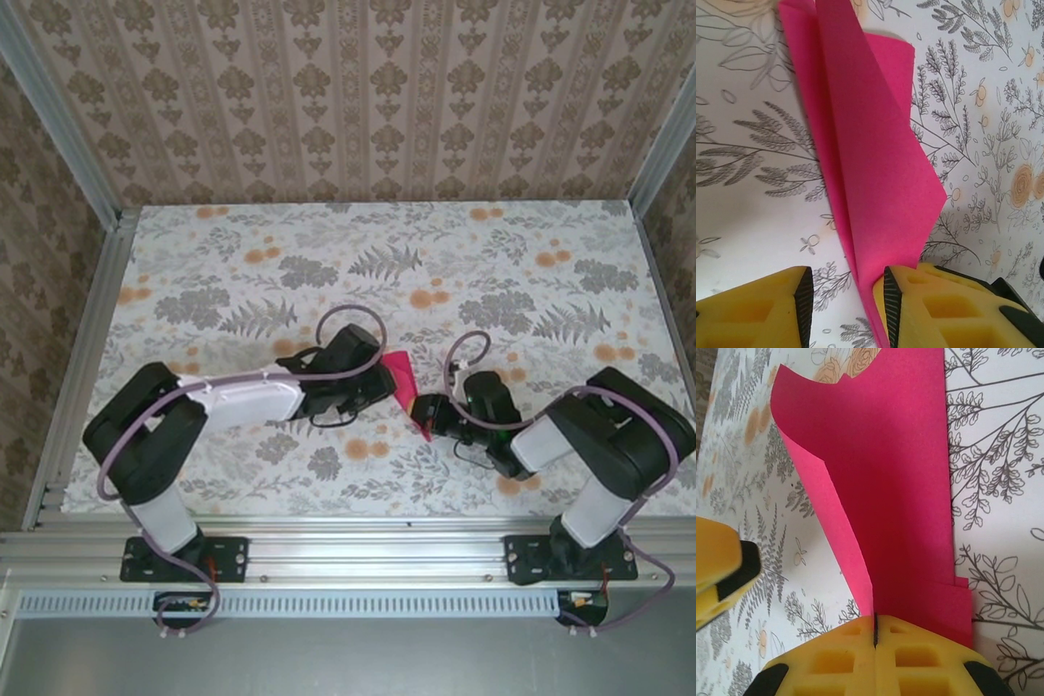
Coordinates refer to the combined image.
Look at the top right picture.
Q: What's the approach-axis offset to the magenta-pink paper plane at (871, 145) from the fingertips? (in centimeters) Leave out the unit.
A: 3.5
Q: How far do I need to slide sideways to line up with the magenta-pink paper plane at (871, 145)? (in centimeters)
A: 0.9 right
Q: camera view, up or down, to get the fingers pointed at the magenta-pink paper plane at (871, 145)
A: up
